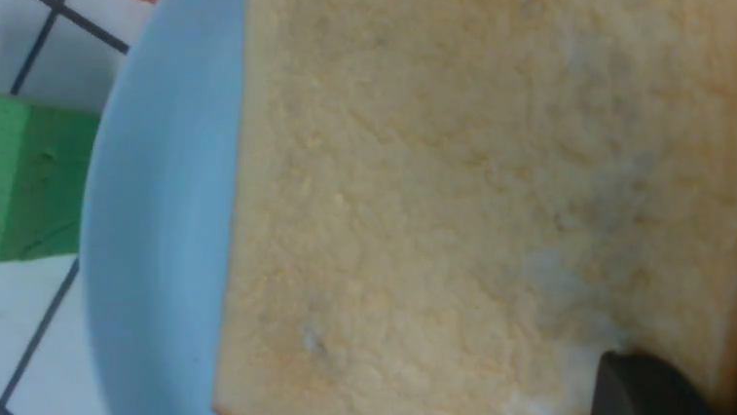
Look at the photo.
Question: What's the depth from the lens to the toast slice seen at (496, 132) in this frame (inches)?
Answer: Around 4.4in.

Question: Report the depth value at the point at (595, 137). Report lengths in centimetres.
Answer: The camera is 10.2cm from the point at (595, 137).

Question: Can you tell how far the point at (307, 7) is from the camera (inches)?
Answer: 5.0in, roughly.

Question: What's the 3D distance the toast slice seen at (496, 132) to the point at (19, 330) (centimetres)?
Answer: approx 17.4cm

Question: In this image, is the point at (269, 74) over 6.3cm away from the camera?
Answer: Yes

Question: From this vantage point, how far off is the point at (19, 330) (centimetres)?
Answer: Maybe 23.8cm.

